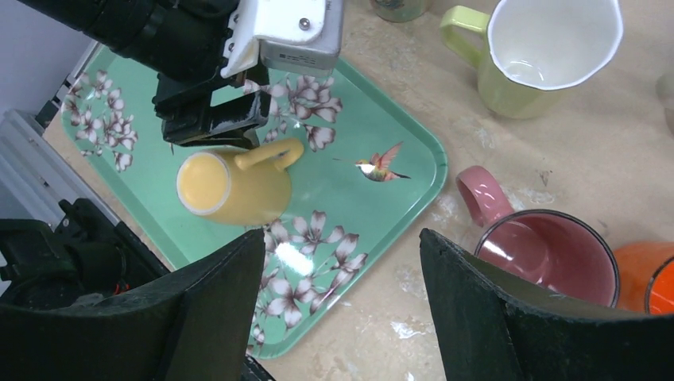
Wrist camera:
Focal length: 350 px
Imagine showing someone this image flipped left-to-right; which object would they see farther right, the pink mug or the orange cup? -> the pink mug
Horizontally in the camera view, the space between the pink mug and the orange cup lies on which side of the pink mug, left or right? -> right
